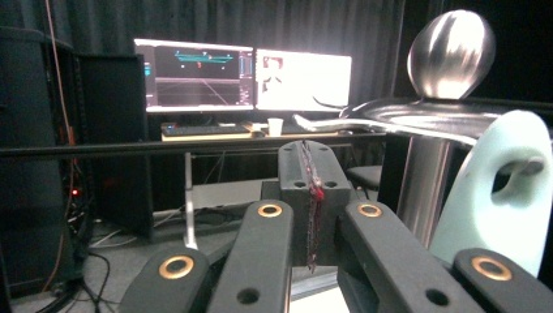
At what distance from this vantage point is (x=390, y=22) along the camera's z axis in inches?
91.43

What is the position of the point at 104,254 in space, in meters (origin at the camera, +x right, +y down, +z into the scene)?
(-0.992, 0.566, 1.625)

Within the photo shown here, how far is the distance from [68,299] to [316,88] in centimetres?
165.9

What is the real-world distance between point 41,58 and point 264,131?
3.170ft

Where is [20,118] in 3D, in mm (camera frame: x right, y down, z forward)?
(-1002, -153, 1099)

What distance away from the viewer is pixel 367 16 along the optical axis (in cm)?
222.4

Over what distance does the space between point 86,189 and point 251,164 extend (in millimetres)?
1007

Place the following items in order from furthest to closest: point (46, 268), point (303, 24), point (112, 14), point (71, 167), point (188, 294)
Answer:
1. point (303, 24)
2. point (112, 14)
3. point (71, 167)
4. point (46, 268)
5. point (188, 294)

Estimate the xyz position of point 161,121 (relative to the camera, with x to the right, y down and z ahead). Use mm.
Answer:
(-628, -191, 1538)

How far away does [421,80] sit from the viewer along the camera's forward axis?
0.122m

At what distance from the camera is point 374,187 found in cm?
174.6

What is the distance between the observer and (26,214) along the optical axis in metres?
1.141

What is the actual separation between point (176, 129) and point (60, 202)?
578mm

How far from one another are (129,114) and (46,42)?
431 millimetres

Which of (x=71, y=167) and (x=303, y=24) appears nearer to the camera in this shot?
(x=71, y=167)

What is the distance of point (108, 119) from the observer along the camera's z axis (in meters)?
1.505

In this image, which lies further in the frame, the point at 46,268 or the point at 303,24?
the point at 303,24

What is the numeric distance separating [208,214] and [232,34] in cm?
128.9

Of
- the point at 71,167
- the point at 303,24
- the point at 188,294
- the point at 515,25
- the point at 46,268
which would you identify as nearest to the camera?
the point at 188,294

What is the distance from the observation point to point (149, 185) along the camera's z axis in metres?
1.517

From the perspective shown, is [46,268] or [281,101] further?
[281,101]

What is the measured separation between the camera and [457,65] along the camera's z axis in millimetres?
113

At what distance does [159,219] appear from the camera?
1.959m
